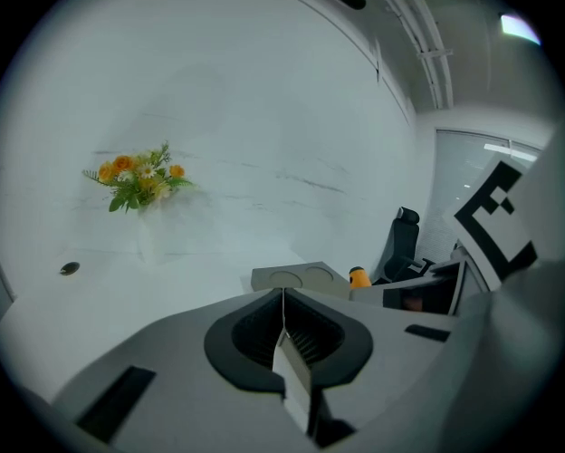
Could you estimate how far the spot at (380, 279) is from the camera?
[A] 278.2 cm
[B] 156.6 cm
B
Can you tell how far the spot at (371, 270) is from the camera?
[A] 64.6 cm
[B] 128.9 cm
B
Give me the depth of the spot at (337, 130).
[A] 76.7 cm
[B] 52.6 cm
B
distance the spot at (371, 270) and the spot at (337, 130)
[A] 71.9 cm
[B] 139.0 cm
B
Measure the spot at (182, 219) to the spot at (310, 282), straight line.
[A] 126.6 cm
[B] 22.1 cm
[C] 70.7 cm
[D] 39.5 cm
D
